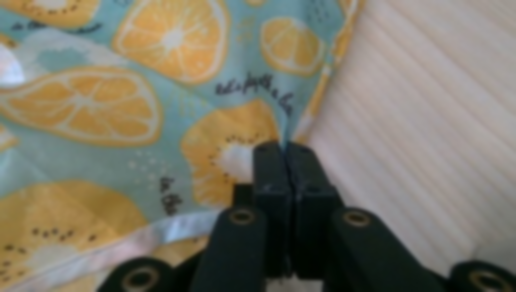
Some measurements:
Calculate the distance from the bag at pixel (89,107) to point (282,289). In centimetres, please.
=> 8.9 cm.
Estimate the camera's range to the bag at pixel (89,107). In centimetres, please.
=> 10.9 cm.
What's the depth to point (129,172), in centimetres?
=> 9.6 cm.
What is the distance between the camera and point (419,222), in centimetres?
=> 11.0 cm.
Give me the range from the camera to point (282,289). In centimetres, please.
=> 9.2 cm.
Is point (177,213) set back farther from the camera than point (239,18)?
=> No.
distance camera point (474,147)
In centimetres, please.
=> 12.2 cm.
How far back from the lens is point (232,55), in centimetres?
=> 12.5 cm.
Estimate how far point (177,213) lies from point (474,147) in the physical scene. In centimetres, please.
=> 11.4 cm.
